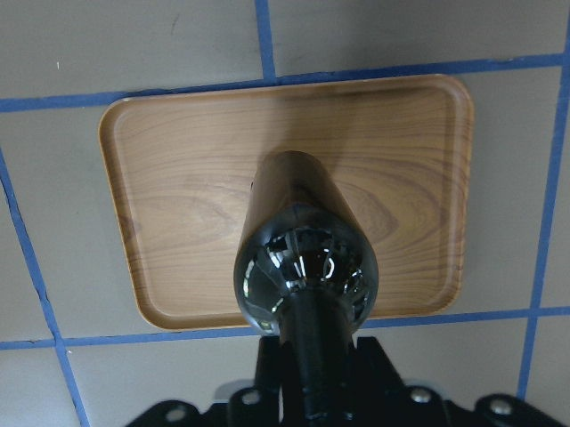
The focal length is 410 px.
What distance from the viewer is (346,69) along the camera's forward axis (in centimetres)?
33.5

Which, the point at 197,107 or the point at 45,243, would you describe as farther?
the point at 45,243

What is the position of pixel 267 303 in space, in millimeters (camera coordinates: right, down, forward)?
(-9, 40, 188)

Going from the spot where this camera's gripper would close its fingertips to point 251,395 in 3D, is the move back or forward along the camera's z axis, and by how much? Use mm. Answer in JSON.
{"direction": "back", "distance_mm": 46}

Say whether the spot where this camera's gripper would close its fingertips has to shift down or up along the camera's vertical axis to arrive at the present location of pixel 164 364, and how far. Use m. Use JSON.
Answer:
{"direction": "down", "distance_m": 0.101}

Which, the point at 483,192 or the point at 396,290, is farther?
the point at 396,290

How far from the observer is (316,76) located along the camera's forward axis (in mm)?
337

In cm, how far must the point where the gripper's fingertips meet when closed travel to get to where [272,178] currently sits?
14.7

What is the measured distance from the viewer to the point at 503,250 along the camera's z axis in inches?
15.40

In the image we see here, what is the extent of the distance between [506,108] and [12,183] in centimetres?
43.4

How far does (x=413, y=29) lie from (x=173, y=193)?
0.242 m

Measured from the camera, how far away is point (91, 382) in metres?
0.448

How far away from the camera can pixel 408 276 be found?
39.9 centimetres

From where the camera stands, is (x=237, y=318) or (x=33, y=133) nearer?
(x=33, y=133)

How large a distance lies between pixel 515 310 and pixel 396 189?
18.3cm

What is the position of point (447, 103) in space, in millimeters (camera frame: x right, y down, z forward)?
(133, -92, 342)

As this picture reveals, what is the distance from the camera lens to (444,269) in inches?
15.61

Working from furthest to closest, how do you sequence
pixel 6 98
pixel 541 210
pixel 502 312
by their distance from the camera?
1. pixel 502 312
2. pixel 541 210
3. pixel 6 98

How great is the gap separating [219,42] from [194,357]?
0.310m

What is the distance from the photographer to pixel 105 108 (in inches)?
13.59

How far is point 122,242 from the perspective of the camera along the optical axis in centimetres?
38.0

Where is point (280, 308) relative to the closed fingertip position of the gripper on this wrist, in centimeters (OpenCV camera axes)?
(-1.5, -1.7, 1.9)

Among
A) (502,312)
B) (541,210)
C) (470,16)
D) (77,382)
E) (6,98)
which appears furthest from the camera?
(77,382)

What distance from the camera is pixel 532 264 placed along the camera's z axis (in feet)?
1.301

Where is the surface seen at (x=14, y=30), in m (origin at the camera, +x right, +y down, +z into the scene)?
(-0.216, -0.146, 0.325)

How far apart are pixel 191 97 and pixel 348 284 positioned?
0.228 m

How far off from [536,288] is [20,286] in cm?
50.9
